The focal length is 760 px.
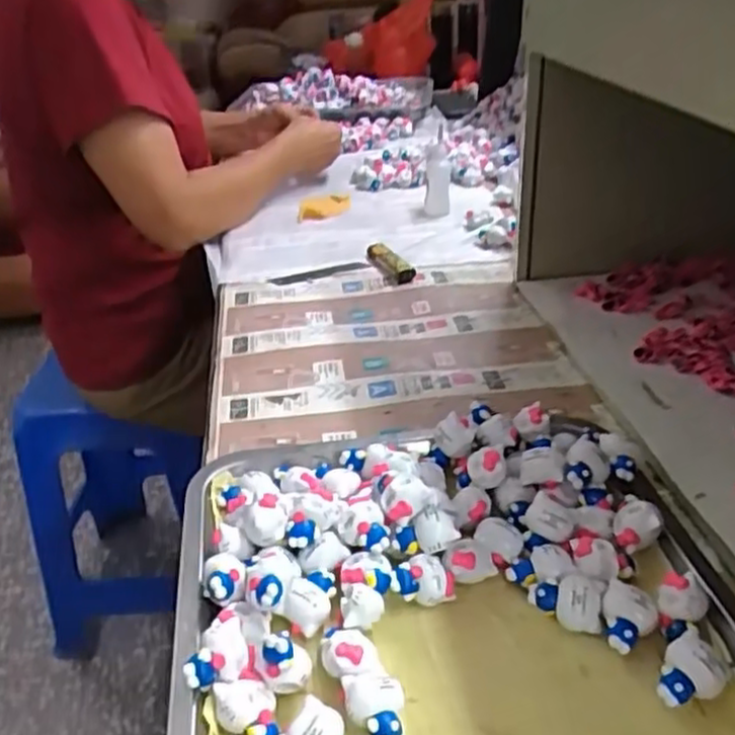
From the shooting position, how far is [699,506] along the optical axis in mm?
429

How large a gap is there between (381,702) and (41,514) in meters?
1.033

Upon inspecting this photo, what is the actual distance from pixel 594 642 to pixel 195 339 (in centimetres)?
72.7

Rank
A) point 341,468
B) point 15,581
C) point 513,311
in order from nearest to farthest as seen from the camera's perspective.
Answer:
point 341,468 < point 513,311 < point 15,581

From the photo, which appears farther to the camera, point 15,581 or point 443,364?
point 15,581

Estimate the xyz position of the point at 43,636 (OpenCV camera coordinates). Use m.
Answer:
(-0.568, 0.471, 1.328)

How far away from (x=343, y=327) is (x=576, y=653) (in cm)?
38.1

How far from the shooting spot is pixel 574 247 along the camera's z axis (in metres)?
0.683

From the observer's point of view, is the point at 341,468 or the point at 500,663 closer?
the point at 500,663

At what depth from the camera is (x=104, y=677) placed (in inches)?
49.28

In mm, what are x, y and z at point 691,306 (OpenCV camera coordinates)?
(275, -52, 642)

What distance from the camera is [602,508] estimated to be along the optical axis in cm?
41.7

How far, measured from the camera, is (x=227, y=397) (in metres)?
0.580

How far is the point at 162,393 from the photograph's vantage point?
104.0 centimetres

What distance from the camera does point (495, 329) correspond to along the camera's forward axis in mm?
659

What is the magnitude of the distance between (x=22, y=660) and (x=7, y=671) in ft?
0.089

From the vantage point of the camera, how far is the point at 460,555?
38.9 centimetres

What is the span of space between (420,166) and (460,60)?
1841 millimetres

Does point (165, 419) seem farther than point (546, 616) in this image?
Yes

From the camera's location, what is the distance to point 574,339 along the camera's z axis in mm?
621

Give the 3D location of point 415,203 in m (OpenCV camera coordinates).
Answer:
(0.063, -0.215, 0.996)

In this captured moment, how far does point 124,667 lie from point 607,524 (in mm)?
1100

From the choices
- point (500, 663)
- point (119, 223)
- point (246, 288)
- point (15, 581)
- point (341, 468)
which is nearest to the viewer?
point (500, 663)
